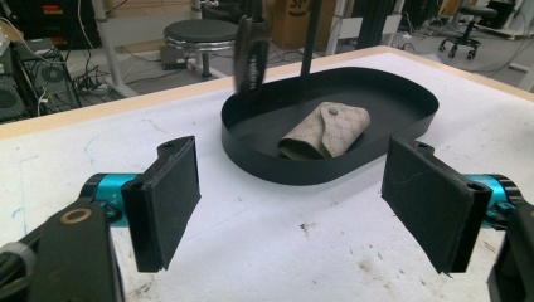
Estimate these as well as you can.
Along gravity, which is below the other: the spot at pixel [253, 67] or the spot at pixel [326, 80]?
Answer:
spot at pixel [326, 80]
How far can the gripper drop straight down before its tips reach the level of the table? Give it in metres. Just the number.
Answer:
0.101
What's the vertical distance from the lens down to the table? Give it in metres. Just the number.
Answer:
0.175
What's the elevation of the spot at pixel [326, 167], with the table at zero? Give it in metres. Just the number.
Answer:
0.021
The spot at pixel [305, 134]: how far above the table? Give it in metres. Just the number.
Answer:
0.029
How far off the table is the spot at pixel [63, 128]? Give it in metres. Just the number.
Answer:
0.000
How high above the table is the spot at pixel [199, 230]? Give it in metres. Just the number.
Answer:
0.000
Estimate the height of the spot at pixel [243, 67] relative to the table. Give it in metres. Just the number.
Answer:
0.069
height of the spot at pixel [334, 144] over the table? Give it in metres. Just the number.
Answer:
0.030
